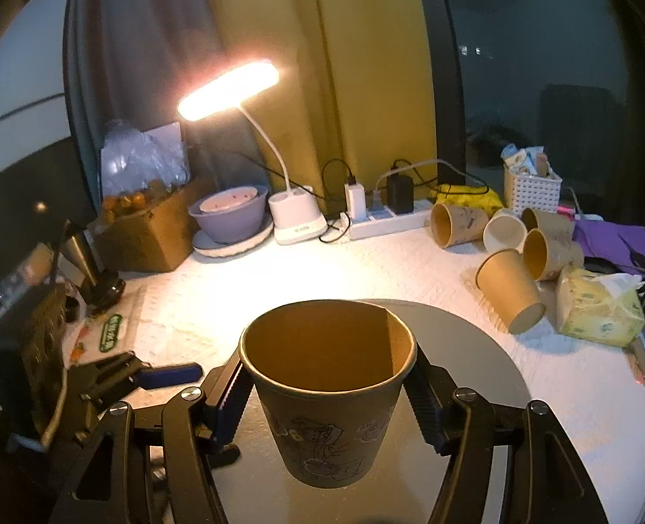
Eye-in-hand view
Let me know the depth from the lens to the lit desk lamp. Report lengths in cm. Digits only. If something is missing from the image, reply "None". 51.8
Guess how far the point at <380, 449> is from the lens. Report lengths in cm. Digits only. 17.0
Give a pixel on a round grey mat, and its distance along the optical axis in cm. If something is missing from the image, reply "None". <475, 347>, 23.2 cm
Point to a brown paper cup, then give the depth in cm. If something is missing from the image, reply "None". <327, 399>, 7.7 cm
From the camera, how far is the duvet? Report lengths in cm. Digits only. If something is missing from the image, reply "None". None
